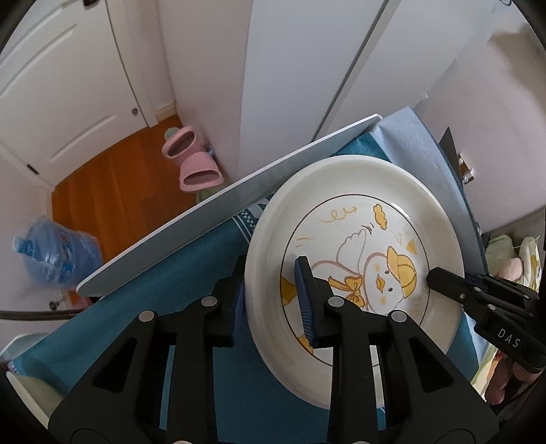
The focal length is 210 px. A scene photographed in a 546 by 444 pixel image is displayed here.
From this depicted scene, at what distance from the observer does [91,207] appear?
877 millimetres

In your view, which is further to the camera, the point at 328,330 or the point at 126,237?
the point at 126,237

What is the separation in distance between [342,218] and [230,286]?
97mm

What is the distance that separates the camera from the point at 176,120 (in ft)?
3.707

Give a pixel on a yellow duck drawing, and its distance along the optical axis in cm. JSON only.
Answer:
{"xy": [378, 283], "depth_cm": 14.6}

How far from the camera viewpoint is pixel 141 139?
105.4 centimetres

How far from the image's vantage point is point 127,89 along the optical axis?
0.710 m

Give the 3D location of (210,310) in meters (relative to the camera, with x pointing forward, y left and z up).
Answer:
(0.072, 0.023, -0.036)

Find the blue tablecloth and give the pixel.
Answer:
(191, 259)

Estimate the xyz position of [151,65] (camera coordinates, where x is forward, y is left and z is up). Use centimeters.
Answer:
(68.4, 57.0, 72.5)

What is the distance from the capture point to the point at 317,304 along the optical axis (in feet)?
0.269

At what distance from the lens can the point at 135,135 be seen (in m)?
1.049

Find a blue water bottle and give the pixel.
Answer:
(55, 252)

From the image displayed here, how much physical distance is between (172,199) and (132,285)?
0.966 meters

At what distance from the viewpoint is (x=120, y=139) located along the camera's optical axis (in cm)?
97.7

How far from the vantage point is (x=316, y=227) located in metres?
0.142

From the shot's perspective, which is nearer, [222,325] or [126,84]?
[222,325]

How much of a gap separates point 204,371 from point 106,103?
119.4 centimetres

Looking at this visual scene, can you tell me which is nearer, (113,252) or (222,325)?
(222,325)
